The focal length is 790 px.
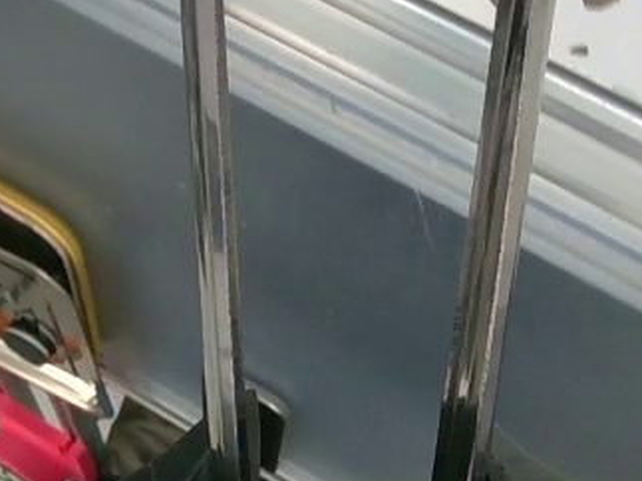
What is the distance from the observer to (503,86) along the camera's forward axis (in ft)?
0.318

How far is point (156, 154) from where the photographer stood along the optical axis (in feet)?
1.461

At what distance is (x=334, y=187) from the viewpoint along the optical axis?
1.264 ft

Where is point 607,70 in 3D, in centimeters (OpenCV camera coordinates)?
(9.8, -5.8, 27.0)

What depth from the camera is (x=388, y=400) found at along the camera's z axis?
510mm

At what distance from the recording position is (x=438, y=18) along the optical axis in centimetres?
29.2

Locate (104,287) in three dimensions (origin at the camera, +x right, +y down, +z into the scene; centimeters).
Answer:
(-16.9, 3.7, 61.8)

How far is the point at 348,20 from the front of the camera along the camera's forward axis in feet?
1.025

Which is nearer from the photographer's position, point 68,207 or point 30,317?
point 68,207

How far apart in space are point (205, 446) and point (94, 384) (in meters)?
0.632

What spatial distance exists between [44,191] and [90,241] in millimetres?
46

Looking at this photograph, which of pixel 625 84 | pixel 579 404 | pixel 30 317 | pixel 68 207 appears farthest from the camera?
pixel 30 317

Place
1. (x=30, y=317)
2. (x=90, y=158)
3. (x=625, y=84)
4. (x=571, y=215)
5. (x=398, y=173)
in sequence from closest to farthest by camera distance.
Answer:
(x=625, y=84) → (x=571, y=215) → (x=398, y=173) → (x=90, y=158) → (x=30, y=317)

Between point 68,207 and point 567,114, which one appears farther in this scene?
point 68,207

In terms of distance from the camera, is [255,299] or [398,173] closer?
[398,173]

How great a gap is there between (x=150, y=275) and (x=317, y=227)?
0.627ft

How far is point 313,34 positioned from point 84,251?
328 millimetres

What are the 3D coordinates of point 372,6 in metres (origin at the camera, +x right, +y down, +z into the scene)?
(0.020, -0.087, 0.303)

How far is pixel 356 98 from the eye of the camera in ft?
1.110

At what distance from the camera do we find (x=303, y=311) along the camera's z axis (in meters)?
0.485

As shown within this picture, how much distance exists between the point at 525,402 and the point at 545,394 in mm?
19

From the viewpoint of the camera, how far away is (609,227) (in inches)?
12.35

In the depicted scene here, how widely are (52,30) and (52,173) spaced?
0.435 feet
